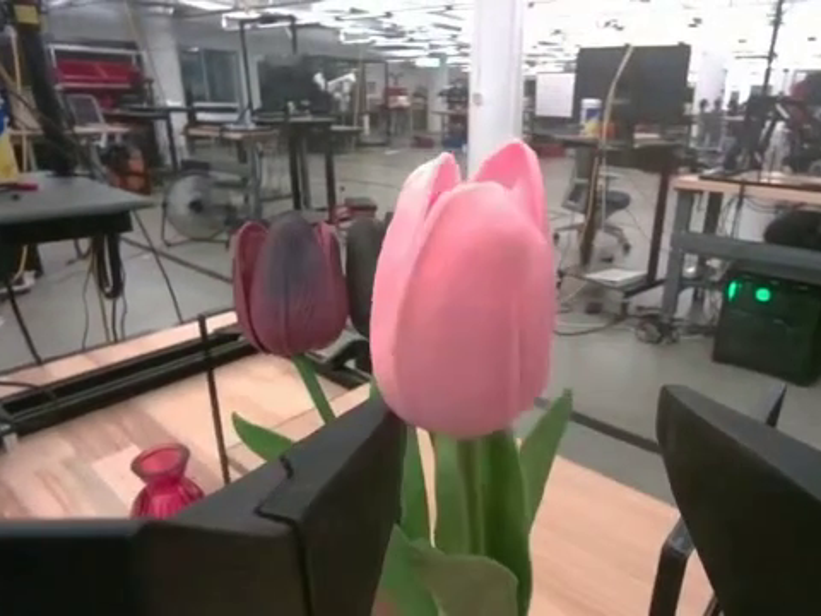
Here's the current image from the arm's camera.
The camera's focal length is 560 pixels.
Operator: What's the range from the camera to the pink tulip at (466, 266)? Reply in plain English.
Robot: Roughly 7.9 cm from the viewpoint.
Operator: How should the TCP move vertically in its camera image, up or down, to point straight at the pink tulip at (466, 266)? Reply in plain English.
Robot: Up, in its own frame.
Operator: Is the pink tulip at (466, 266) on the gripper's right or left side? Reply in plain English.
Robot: left
